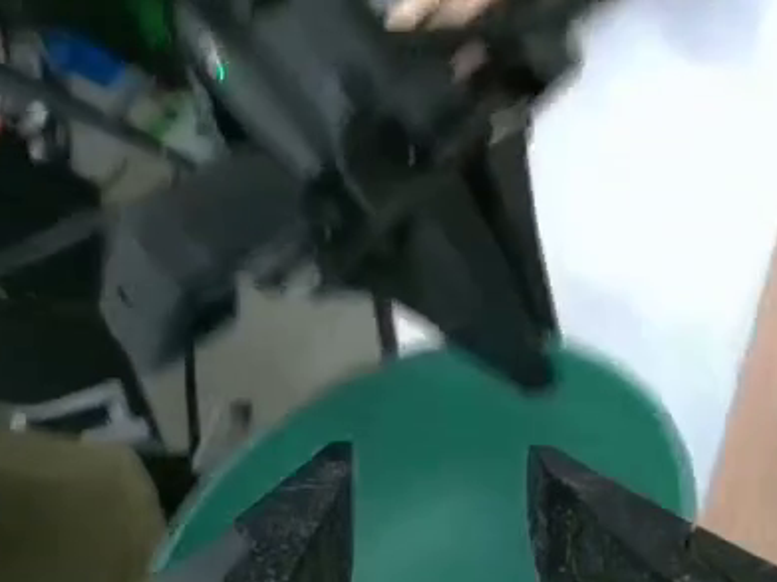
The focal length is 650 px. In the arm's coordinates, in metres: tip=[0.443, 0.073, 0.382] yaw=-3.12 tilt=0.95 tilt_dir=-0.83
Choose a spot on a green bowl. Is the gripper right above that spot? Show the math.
Green bowl: pixel (434, 519)
Where the gripper would land: (771, 523)
Gap right in the picture ≈ -0.081 m
Gap up in the picture ≈ 0.000 m
Picture right, in the arm's axes = (cos(yaw), sin(yaw)) = (cos(-3.12), sin(-3.12)) = (-1.000, -0.022)
Picture up, in the arm's axes = (-sin(yaw), cos(yaw)) = (0.022, -1.000)
Move = gap right * picture right + gap up * picture up = -0.081 * (-1.000, -0.022) + 0.000 * (0.022, -1.000) = (0.081, 0.002) m
Target = tip + move = (0.443, 0.073) + (0.081, 0.002) = (0.524, 0.075) m
Distance to move = sqrt(0.081^2 + 0.002^2) = 0.081 m
Lined up (within 0.02 m)? 0.081 >= 0.02, so no
